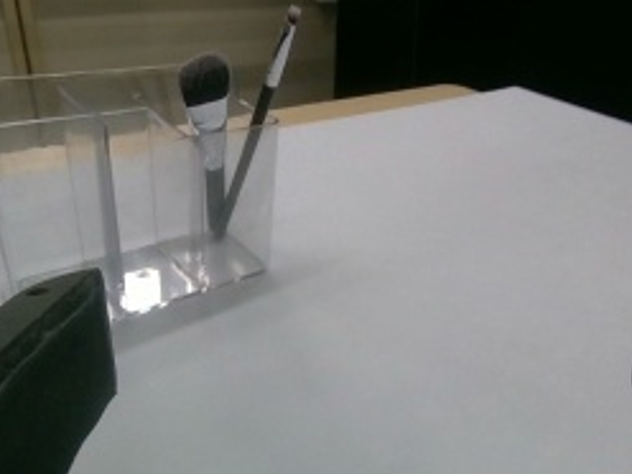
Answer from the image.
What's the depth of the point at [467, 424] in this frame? That's 224 millimetres.
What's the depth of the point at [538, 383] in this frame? That's 249 millimetres.
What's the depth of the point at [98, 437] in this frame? That's 204 millimetres.
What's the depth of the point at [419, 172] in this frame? That's 451 millimetres.
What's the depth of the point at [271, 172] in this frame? That's 276 millimetres.
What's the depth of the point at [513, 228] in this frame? That's 379 millimetres.
